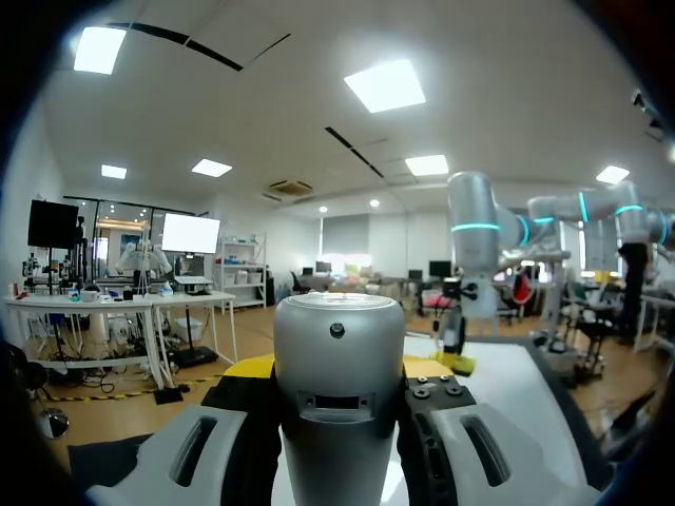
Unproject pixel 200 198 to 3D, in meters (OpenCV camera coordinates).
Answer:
(-3.465, -1.519, 4.528)

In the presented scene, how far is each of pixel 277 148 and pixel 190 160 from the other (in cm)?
152.2

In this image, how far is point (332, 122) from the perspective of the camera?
2221 millimetres

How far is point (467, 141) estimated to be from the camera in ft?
7.50

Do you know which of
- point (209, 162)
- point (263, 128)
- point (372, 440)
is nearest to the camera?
point (372, 440)

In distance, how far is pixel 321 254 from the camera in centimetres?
604.1

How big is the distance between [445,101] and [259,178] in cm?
333.7

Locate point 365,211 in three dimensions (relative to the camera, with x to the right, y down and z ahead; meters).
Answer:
(0.575, -1.249, 5.548)

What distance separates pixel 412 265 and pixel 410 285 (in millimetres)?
543

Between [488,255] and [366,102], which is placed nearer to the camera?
[488,255]

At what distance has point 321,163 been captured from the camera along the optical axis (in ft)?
10.83

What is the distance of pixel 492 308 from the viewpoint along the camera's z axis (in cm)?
34.2

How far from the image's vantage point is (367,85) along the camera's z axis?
1500mm

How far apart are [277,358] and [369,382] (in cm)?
3.6

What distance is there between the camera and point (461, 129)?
6.734ft

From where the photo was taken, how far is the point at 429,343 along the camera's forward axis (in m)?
0.74

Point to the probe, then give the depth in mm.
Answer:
[338,349], 68 mm

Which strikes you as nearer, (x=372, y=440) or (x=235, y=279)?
(x=372, y=440)
